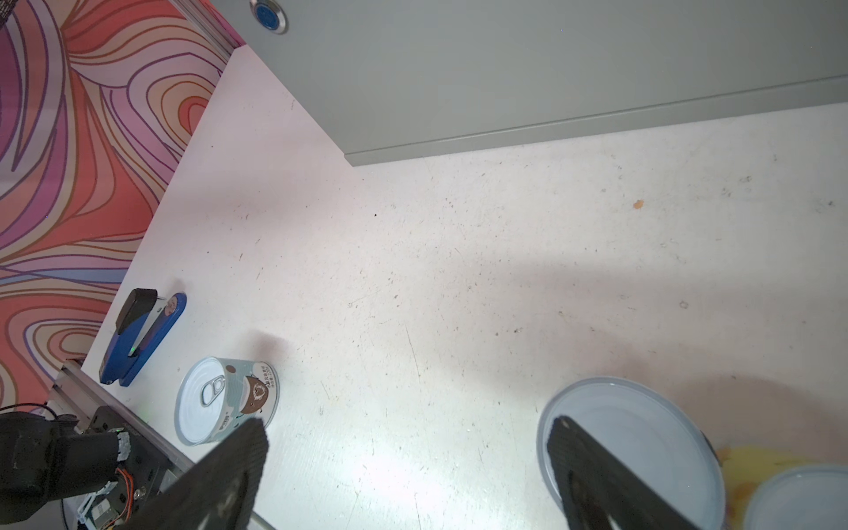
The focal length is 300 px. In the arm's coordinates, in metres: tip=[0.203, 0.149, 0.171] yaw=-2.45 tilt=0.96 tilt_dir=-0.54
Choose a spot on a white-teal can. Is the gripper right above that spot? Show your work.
White-teal can: pixel (224, 399)
Where the gripper would land: (493, 414)
Gap right in the picture ≈ -0.231 m
Gap up in the picture ≈ 0.012 m
Picture right, in the arm's axes = (cos(yaw), sin(yaw)) = (cos(-2.45), sin(-2.45)) = (-0.770, -0.638)
Picture up, in the arm's axes = (-sin(yaw), cos(yaw)) = (0.638, -0.770)
Move = gap right * picture right + gap up * picture up = -0.231 * (-0.770, -0.638) + 0.012 * (0.638, -0.770) = (0.186, 0.138) m
Goal = tip + move = (0.203, 0.149) + (0.186, 0.138) = (0.389, 0.287) m
Length of the move = sqrt(0.186^2 + 0.138^2) = 0.232 m
Lined up (within 0.02 m)? 0.232 >= 0.02, so no
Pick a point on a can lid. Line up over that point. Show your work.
Can lid: pixel (643, 441)
Where the gripper would land: (493, 414)
Gap right in the picture ≈ 0.082 m
Gap up in the picture ≈ -0.008 m
Picture right, in the arm's axes = (cos(yaw), sin(yaw)) = (cos(-2.45), sin(-2.45)) = (-0.770, -0.638)
Picture up, in the arm's axes = (-sin(yaw), cos(yaw)) = (0.638, -0.770)
Move = gap right * picture right + gap up * picture up = 0.082 * (-0.770, -0.638) + (-0.008) * (0.638, -0.770) = (-0.068, -0.046) m
Goal = tip + move = (0.203, 0.149) + (-0.068, -0.046) = (0.135, 0.103) m
Length of the move = sqrt((-0.068)^2 + (-0.046)^2) = 0.082 m
Already lined up (within 0.02 m)? 0.082 >= 0.02, so no
